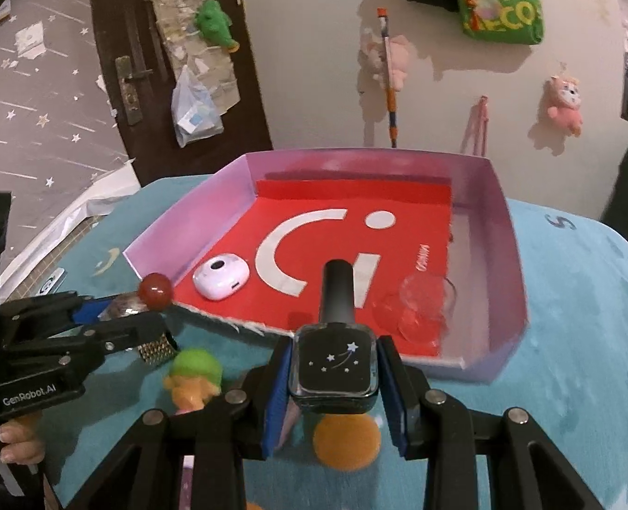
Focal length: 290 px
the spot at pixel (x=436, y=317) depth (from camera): 189 mm.
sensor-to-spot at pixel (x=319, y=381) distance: 97 mm.
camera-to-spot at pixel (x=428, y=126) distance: 1072 mm.
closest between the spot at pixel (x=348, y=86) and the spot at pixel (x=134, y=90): The spot at pixel (x=134, y=90).
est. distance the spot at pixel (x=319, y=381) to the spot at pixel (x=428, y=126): 1251 mm.
